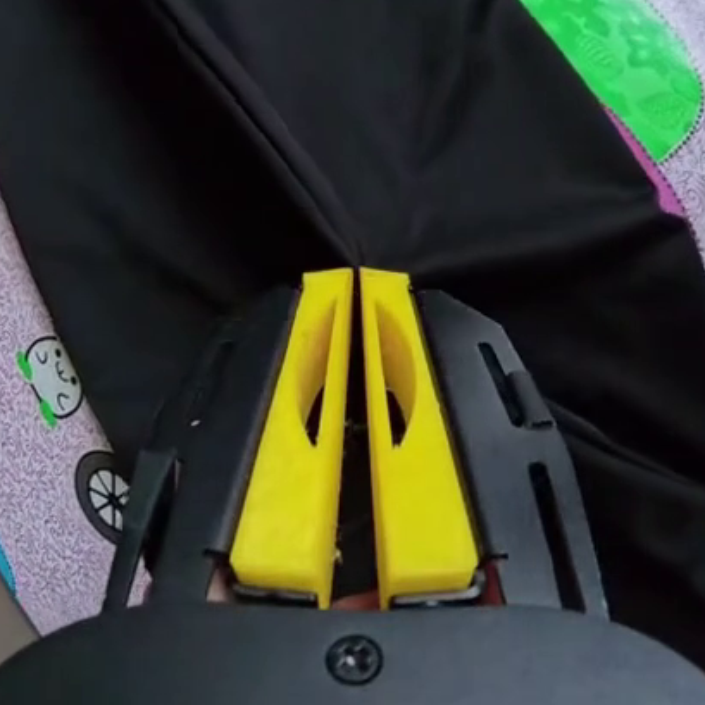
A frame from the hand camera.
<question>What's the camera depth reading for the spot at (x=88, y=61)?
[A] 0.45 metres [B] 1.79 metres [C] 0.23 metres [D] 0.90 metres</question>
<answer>[C]</answer>
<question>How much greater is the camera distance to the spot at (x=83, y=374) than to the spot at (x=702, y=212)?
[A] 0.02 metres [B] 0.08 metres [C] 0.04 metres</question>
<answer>[C]</answer>
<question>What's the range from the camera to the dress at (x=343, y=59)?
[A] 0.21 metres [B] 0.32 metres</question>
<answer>[A]</answer>
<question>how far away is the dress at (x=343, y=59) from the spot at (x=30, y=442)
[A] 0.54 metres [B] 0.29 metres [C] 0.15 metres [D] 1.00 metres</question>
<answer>[B]</answer>
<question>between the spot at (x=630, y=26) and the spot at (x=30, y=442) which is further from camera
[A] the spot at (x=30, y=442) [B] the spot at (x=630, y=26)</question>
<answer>[A]</answer>
